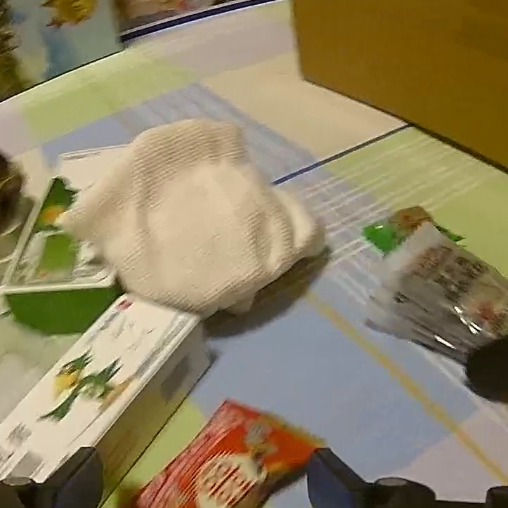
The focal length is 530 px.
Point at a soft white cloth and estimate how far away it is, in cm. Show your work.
Pixel: (190, 225)
Opposite edges: (127, 150), (251, 300)
Span in pixels = sqrt((251 - 127)^2 + (300 - 150)^2) = 195 px
Physical span: about 7.8 cm
Distance from the camera = focal length * physical span / span in pixels = 530 * 7.8 / 195 = 21.2 cm
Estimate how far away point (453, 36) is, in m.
0.239
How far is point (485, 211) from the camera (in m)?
0.248
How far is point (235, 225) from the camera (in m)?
0.204
